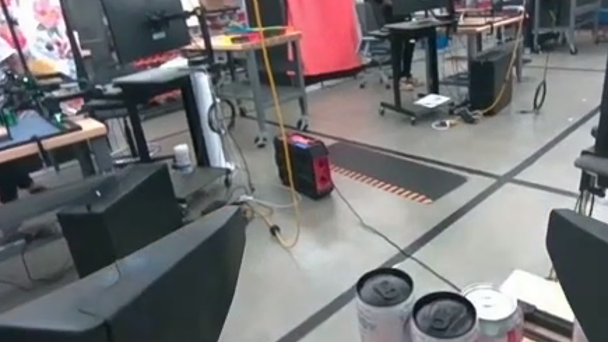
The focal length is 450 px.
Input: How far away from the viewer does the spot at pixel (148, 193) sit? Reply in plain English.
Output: Estimated at 253 centimetres.
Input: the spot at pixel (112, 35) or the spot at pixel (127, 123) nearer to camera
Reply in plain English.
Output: The spot at pixel (112, 35) is closer to the camera.
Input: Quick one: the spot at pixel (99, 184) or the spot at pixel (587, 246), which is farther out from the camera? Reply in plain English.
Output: Farther: the spot at pixel (99, 184)
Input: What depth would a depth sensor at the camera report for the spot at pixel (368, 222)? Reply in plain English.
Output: Looks like 285 centimetres.
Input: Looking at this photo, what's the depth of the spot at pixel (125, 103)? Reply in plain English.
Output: Looks like 313 centimetres.
